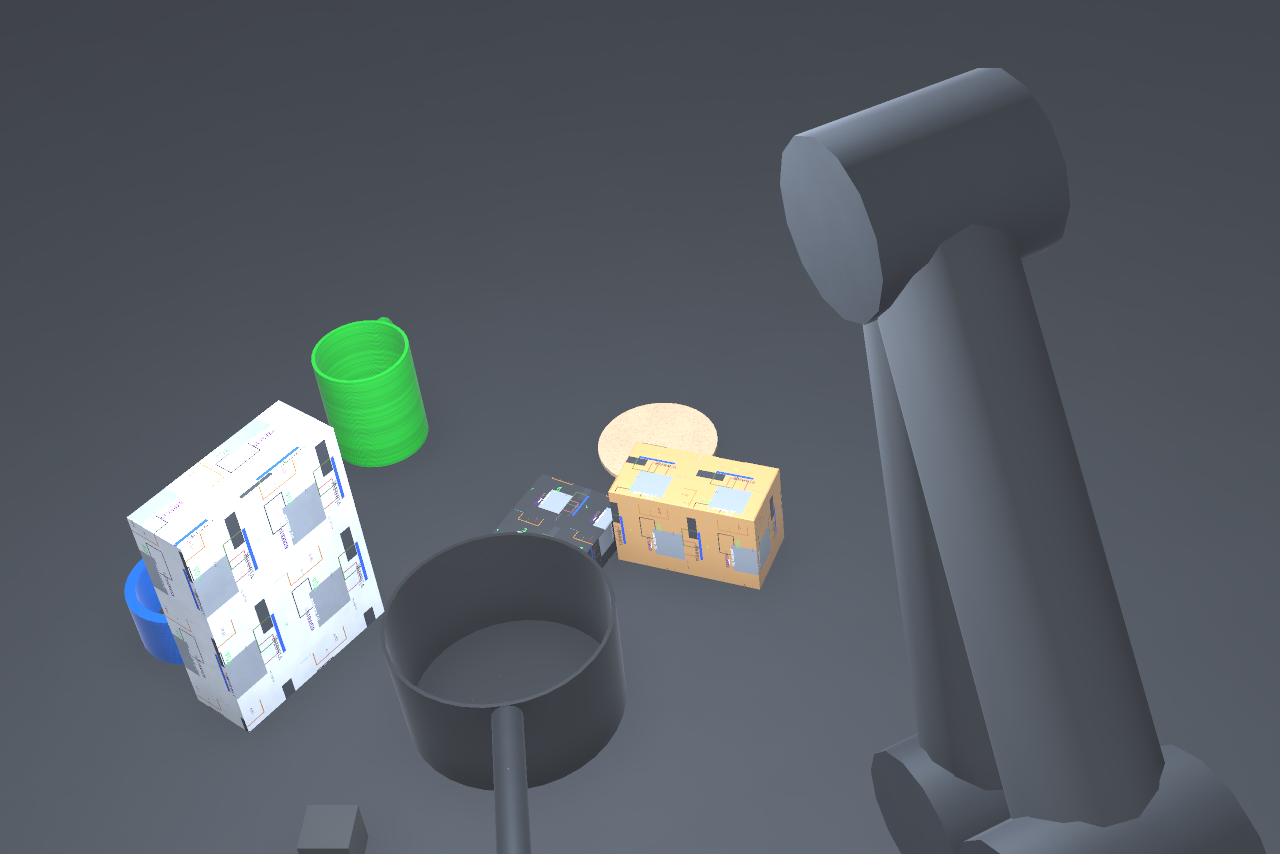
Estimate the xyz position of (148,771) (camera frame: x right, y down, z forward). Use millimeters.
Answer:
(-365, 256, 1402)

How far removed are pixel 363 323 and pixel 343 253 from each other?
0.876 feet

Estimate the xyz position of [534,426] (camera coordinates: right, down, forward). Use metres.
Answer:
(-0.092, 0.000, 1.650)

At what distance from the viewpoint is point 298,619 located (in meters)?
1.418

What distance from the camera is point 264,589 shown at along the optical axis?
1.375m

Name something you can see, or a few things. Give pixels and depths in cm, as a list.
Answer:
- pot [505,649]: 145.2 cm

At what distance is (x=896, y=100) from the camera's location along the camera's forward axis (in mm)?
873

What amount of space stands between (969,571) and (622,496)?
657 millimetres

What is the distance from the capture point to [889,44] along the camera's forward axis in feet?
6.784

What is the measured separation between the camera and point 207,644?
53.79 inches

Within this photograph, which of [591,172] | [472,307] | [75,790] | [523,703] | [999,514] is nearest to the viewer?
[999,514]

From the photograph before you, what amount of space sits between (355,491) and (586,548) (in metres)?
0.242

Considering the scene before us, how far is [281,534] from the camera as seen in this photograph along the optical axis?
53.87 inches

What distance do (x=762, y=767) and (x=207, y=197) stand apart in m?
0.961

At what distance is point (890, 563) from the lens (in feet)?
4.867

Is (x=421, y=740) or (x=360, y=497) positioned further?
(x=360, y=497)

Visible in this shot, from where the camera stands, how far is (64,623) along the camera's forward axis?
60.14 inches
